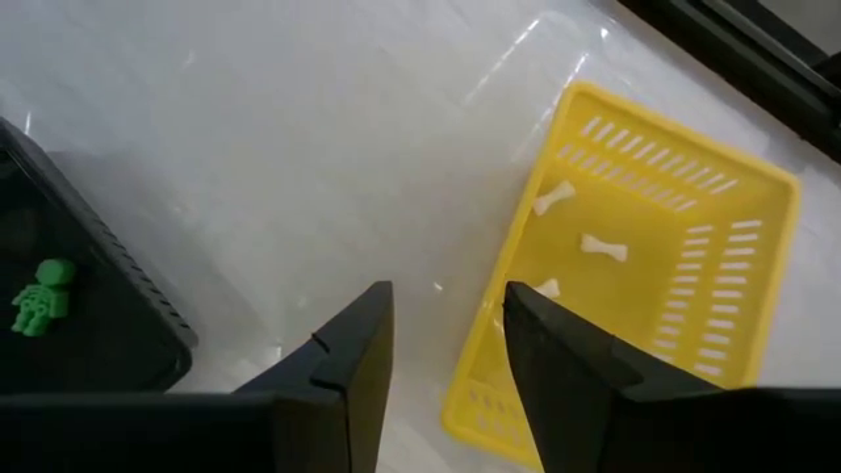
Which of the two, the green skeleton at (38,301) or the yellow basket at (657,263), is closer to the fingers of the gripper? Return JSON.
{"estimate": "yellow basket"}
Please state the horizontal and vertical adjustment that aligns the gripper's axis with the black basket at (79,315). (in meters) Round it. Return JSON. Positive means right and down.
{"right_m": -0.17, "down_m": 0.05}
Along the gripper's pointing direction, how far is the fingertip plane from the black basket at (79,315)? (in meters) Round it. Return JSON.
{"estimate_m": 0.07}
